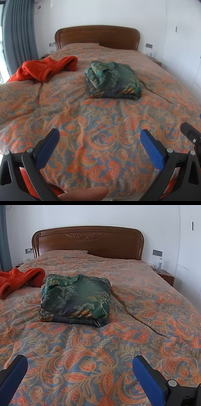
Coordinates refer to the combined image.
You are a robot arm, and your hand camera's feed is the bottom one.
Q1. From this vantage point, how far off is point [21, 257]? Roughly is fine.
A1. Somewhere near 2.0 m.

Q2. Measure point [103, 261] to point [77, 223], straight line. Roughly is fine.
A2. Estimated: 0.9 m.

Q3. If I drew a straight line from point [60, 241] to point [87, 291], how long would it be? Roughly is fine.
A3. That's roughly 1.7 m.

Q4. If you measured from the camera, would point [120, 345] or point [77, 223] be closer?
A4. Point [120, 345].

Q5. Tell me the distance from the viewpoint to point [87, 291]. Roughly is fine.
A5. Maybe 0.5 m.

